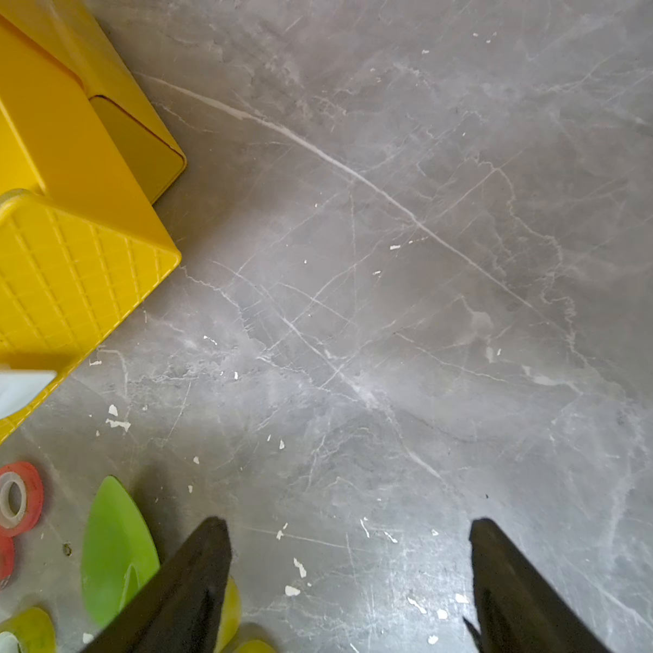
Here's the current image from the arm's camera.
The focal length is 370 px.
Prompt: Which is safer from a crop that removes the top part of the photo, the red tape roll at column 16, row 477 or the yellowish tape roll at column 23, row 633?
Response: The yellowish tape roll

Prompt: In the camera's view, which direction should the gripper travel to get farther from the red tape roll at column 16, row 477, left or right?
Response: Right

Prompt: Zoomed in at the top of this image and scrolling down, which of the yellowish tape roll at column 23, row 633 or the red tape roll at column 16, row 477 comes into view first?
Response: The red tape roll

